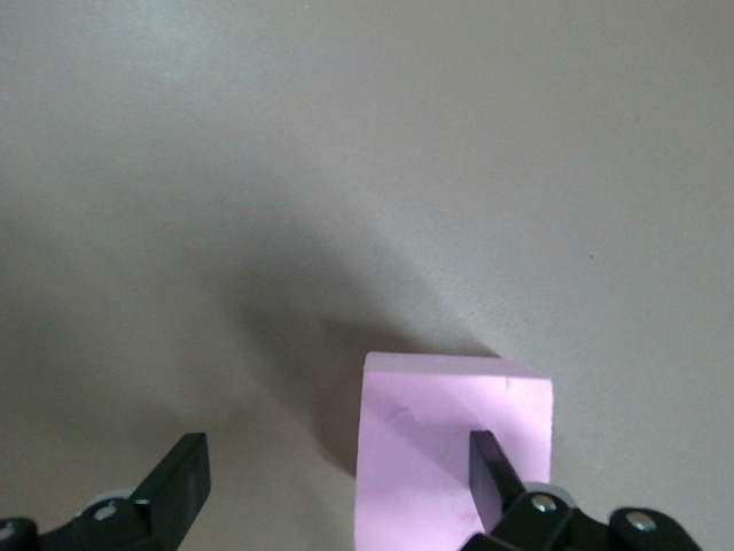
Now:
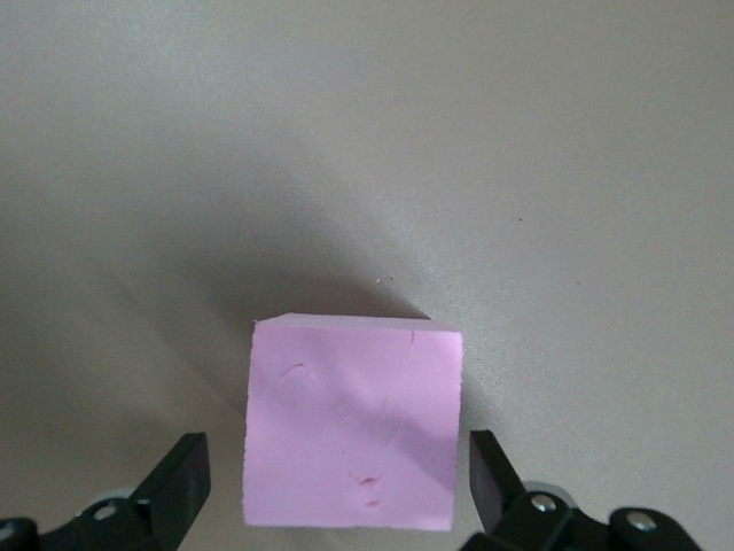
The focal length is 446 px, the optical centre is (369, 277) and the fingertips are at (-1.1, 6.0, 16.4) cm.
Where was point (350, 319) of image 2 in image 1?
[435, 360]
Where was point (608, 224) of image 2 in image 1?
[675, 259]
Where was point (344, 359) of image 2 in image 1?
[445, 404]
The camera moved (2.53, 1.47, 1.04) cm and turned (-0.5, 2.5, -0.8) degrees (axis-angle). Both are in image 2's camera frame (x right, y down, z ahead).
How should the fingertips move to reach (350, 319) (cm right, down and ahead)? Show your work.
Match in image 1: (435, 360)
Lens distortion: small
With the camera's turn undone = (435, 360) rotated by (0.5, -2.5, 0.8) degrees = (414, 356)
Parallax in x = 414 - 350 = 64 px
Pixels from centre = 414 - 369 = 45 px
Depth = (focal length × move right - pixels from centre × move ahead) / parallax = (446 × 2.53 - 45 × 1.04) / 64 = (1128.38 - 46.8) / 64 = 1081.58 / 64 = 16.9 cm
Right of the camera = (x - centre x) × depth / focal length = (350 - 369) × 16.9 / 446 = -0.7 cm
Down from the camera = (y - centre y) × depth / focal length = (319 - 277) × 16.9 / 446 = 1.6 cm
Offset = (right, down, depth) - fingertips = (-0.7, 1.6, 16.9) - (-1.1, 6.0, 16.4) = (0.4, -4.4, 0.5) cm
Between the fingers? no
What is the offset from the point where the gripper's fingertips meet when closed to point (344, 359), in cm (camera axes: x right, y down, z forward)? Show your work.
Match in image 1: (445, 404)
Lens distortion: small
With the camera's turn undone = (445, 404) rotated by (0.5, -2.5, 0.8) degrees = (423, 400)
Parallax in x = 423 - 344 = 79 px
Pixels from centre = 423 - 369 = 54 px
Depth = (focal length × move right - pixels from centre × move ahead) / parallax = (446 × 2.53 - 54 × 1.04) / 79 = (1128.38 - 56.16) / 79 = 1072.22 / 79 = 13.6 cm
Right of the camera = (x - centre x) × depth / focal length = (344 - 369) × 13.6 / 446 = -0.8 cm
Down from the camera = (y - centre y) × depth / focal length = (359 - 277) × 13.6 / 446 = 2.5 cm
Offset = (right, down, depth) - fingertips = (-0.8, 2.5, 13.6) - (-1.1, 6.0, 16.4) = (0.3, -3.5, -2.8) cm
Between the fingers? no
